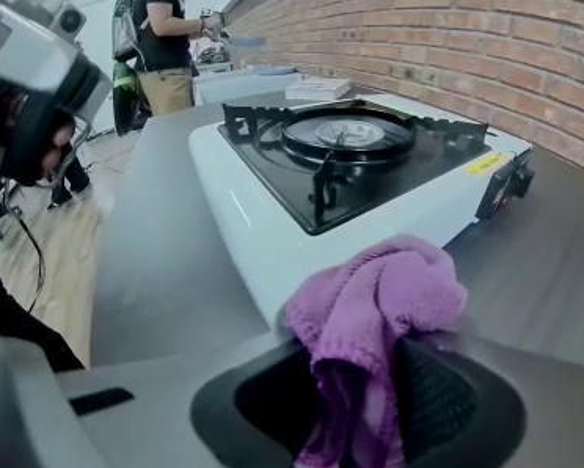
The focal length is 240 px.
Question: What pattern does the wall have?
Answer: The wall has a pattern of rows of reddish-brown bricks.

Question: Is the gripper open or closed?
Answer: Closed on a cloth

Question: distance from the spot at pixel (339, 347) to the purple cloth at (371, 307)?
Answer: Approx. 1.9 centimetres

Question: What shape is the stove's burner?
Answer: The burner is round.

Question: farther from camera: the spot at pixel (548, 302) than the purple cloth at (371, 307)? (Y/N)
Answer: Y

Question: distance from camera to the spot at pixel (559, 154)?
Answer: Approx. 29.0 centimetres

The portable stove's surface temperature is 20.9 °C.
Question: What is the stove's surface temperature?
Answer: 20.9 °C

